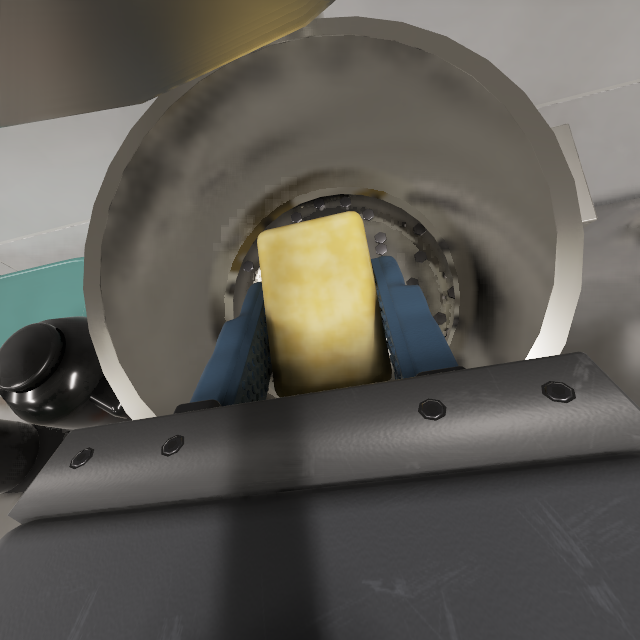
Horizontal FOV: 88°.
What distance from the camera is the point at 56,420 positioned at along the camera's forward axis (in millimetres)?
371

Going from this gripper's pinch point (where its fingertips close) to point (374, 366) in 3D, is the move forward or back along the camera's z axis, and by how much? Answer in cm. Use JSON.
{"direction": "back", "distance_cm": 3.6}

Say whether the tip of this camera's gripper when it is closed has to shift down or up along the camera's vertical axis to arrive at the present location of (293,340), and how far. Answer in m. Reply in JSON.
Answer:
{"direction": "down", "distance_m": 0.023}

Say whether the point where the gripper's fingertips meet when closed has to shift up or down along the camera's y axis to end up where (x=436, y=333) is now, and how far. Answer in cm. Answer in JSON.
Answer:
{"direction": "down", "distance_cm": 1.9}

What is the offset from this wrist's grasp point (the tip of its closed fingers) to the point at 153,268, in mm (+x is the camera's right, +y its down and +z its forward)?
(-88, -12, 17)

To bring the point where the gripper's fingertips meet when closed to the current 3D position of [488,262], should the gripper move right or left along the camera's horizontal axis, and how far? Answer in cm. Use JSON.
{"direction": "right", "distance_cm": 8.4}

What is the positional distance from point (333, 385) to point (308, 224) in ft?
0.209

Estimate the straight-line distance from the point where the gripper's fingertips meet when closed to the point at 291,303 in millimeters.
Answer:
31

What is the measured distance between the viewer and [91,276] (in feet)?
0.451

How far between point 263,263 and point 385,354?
0.195 ft

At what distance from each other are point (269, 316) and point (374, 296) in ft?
0.134

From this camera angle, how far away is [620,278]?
567mm

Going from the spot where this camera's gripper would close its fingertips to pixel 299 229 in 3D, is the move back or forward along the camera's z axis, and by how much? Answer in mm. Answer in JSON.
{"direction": "back", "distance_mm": 22}

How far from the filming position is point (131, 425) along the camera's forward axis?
0.238ft

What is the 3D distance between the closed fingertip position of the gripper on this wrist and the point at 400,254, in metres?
0.123

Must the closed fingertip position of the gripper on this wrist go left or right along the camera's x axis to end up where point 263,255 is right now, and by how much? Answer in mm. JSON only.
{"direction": "left", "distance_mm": 25}

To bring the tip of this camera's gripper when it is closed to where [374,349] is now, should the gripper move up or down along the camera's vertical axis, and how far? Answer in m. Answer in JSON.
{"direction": "down", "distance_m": 0.025}

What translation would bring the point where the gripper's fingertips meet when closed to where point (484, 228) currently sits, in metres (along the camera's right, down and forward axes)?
(0.081, -0.031, 0.012)

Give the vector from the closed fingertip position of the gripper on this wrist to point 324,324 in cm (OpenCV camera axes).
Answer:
(0.0, 1.7, -3.1)

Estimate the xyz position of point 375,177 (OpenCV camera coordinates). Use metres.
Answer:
(0.037, -0.096, 0.220)
